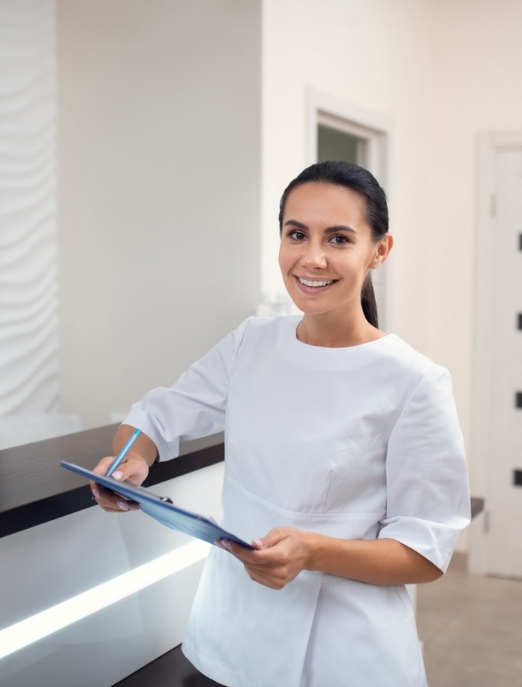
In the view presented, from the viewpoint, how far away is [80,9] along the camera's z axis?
327 centimetres

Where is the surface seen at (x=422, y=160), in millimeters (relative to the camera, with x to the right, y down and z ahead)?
(875, -993, 4234)

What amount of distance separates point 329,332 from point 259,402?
0.54 ft

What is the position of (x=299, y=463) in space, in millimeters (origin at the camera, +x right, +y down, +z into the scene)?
(61, 186, 1213)

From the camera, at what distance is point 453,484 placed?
117 centimetres

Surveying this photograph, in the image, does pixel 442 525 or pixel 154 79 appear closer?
pixel 442 525

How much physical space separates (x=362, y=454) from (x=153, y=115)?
89.5 inches

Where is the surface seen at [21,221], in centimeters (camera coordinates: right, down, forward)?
(-102, -52, 334)

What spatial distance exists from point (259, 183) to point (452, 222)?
1821 millimetres

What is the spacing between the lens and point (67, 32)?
3.33 meters

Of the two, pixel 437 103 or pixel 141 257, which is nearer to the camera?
pixel 141 257

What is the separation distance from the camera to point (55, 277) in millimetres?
3488

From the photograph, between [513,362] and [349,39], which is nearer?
[349,39]

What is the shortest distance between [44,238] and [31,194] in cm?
20

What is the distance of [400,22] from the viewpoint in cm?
388

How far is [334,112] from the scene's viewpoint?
3.28 metres

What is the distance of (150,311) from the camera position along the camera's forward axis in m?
3.20

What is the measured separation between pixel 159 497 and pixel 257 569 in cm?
16

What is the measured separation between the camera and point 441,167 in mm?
4332

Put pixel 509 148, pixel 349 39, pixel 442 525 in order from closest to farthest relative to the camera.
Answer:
pixel 442 525 < pixel 349 39 < pixel 509 148

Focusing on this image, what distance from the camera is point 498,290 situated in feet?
13.9

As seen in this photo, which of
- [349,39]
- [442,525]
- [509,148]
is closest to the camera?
[442,525]

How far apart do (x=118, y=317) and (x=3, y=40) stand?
1.23 meters
